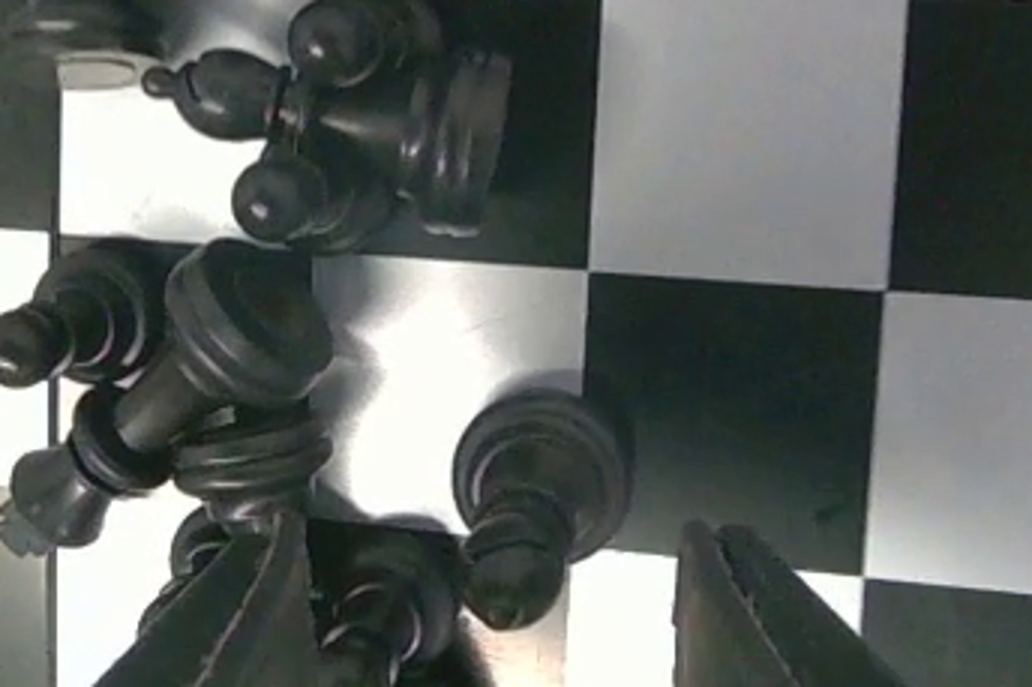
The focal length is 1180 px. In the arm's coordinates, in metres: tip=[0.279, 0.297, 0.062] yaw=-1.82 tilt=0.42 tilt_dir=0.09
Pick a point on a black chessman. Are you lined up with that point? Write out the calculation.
Black chessman: pixel (541, 463)
Where the gripper would land: (521, 507)
Gap right in the image ≈ 0.001 m
Gap up in the image ≈ 0.002 m
Image right, in the arm's axes = (cos(yaw), sin(yaw)) = (cos(-1.82), sin(-1.82)) = (-0.247, -0.969)
Image up, in the arm's axes = (-sin(yaw), cos(yaw)) = (0.969, -0.247)
Move = gap right × image right + gap up × image up = 0.001 × (-0.247, -0.969) + 0.002 × (0.969, -0.247) = (0.002, -0.001) m
Goal = tip + move = (0.279, 0.297) + (0.002, -0.001) = (0.281, 0.296) m
Distance to move = √(0.002² + (-0.001)²) = 0.002 m
Lined up (within 0.02 m)? 0.002 < 0.02, so yes
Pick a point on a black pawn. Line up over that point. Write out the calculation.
Black pawn: pixel (88, 325)
Where the gripper would land: (521, 507)
Gap right in the image ≈ -0.048 m
Gap up in the image ≈ 0.016 m
Image right, in the arm's axes = (cos(yaw), sin(yaw)) = (cos(-1.82), sin(-1.82)) = (-0.247, -0.969)
Image up, in the arm's axes = (-sin(yaw), cos(yaw)) = (0.969, -0.247)
Move = gap right × image right + gap up × image up = -0.048 × (-0.247, -0.969) + 0.016 × (0.969, -0.247) = (0.027, 0.043) m
Goal = tip + move = (0.279, 0.297) + (0.027, 0.043) = (0.306, 0.340) m
Distance to move = √(0.027² + 0.043²) = 0.051 m
Already lined up (within 0.02 m)? 0.051 ≥ 0.02, so no
